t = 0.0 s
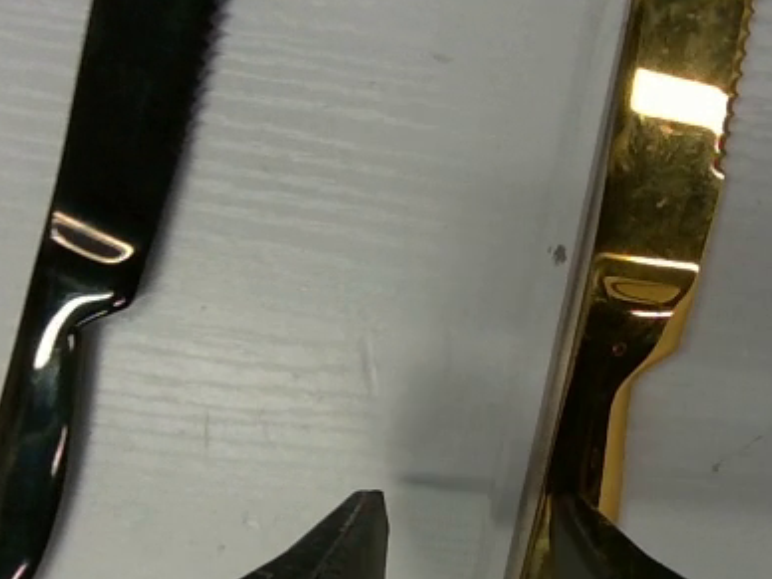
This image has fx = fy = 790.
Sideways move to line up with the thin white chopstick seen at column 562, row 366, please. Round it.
2 centimetres right
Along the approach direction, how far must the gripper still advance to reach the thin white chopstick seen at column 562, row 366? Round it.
about 2 centimetres
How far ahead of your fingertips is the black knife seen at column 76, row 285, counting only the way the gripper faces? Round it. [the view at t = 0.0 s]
about 3 centimetres
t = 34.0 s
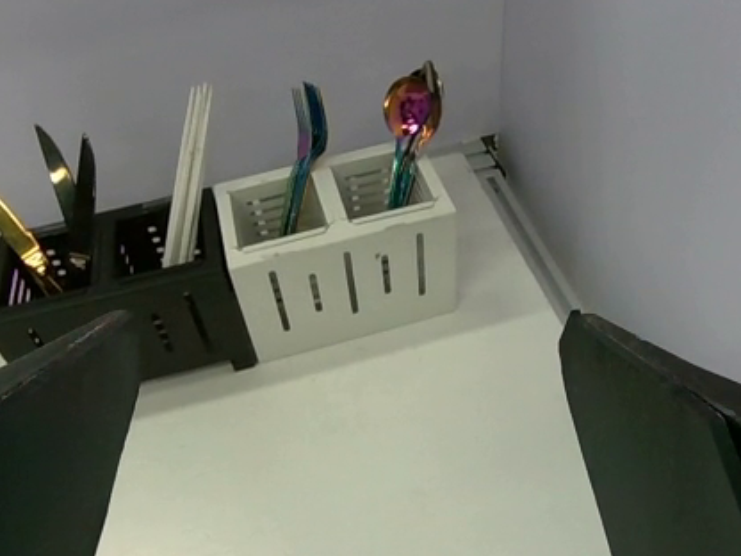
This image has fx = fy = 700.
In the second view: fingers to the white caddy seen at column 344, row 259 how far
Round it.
about 42 centimetres
